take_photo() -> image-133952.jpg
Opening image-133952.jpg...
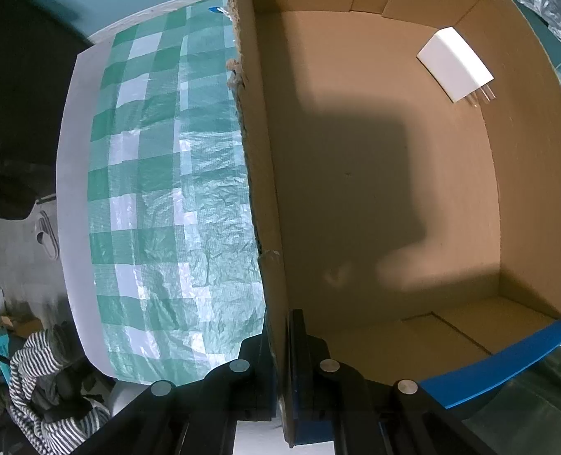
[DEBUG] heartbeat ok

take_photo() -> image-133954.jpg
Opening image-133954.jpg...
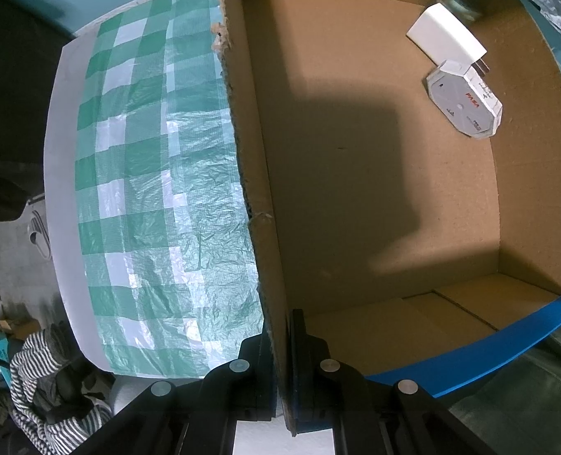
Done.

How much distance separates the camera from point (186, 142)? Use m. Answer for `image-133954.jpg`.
0.177 meters
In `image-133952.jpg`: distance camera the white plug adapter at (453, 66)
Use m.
0.144 meters
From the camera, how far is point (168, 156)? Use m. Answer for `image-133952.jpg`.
0.188 meters
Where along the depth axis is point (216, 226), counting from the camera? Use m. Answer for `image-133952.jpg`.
0.190 meters
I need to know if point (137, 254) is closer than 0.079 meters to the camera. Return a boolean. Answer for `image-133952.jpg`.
false
